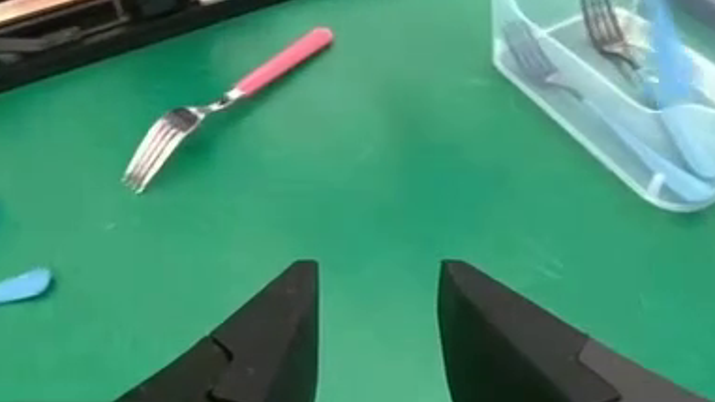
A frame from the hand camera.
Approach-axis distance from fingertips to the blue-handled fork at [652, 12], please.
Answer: About 35.5 centimetres.
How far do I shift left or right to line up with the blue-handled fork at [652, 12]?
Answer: Right: 22.6 centimetres.
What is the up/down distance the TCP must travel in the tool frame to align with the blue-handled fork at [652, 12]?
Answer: Up: 1.8 centimetres.
